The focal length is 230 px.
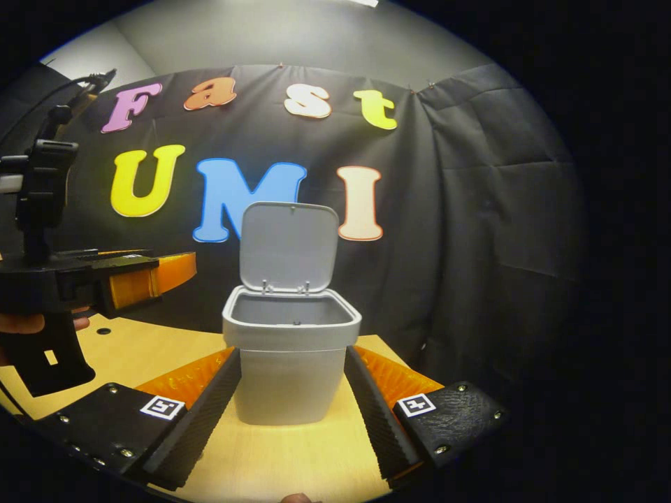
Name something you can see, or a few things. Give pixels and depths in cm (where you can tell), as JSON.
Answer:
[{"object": "wooden desk", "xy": [286, 453]}, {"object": "grey bin", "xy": [291, 367], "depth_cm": 27.9}, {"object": "black cloth wall", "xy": [480, 209], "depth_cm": 70.6}]

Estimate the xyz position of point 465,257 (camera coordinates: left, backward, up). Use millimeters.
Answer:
(-517, -764, -22)

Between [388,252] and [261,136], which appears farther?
[388,252]

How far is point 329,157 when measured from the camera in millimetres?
720

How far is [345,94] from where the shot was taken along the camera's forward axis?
2.410 feet

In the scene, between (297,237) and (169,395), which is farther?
(297,237)

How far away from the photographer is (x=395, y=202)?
806 mm

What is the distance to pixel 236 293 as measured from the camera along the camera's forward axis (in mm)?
377

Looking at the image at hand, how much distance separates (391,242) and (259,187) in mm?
512

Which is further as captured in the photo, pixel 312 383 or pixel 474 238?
pixel 474 238

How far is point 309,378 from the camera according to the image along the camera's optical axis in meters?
0.295

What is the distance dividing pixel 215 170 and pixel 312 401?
29.74 inches

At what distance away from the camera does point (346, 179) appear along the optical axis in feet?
2.433

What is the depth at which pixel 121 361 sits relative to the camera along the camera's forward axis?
293 mm

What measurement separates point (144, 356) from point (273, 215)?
0.554 m

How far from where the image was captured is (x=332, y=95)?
0.718m

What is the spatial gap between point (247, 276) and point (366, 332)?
1.901ft

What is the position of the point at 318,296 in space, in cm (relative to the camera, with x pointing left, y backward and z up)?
(3.5, -46.9, -11.0)
